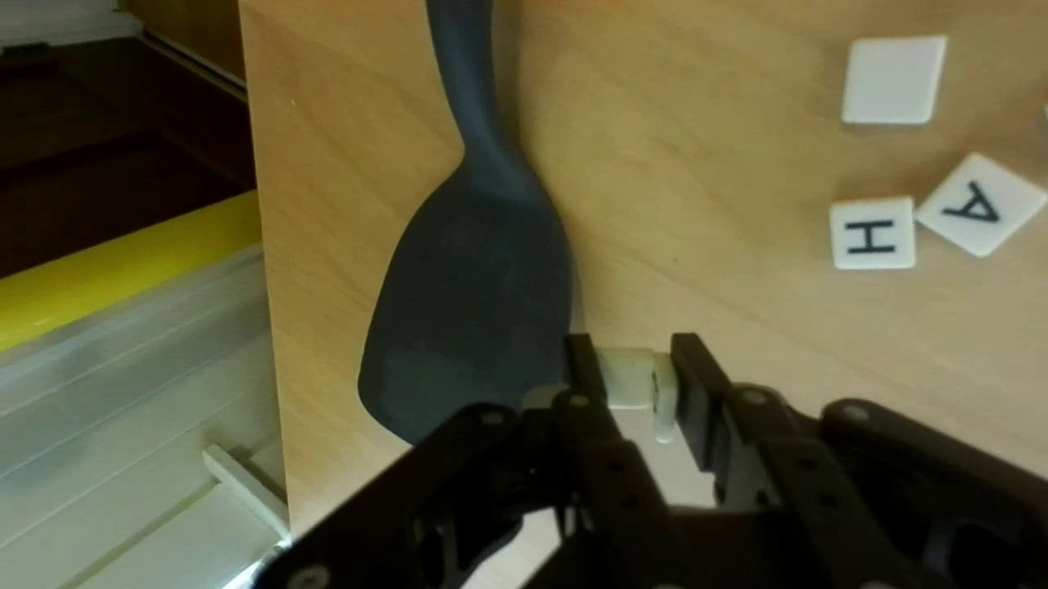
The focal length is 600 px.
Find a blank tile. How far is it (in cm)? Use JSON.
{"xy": [895, 81], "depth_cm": 14.1}
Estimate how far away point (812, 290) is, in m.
0.177
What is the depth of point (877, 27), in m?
0.139
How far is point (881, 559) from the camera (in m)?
0.074
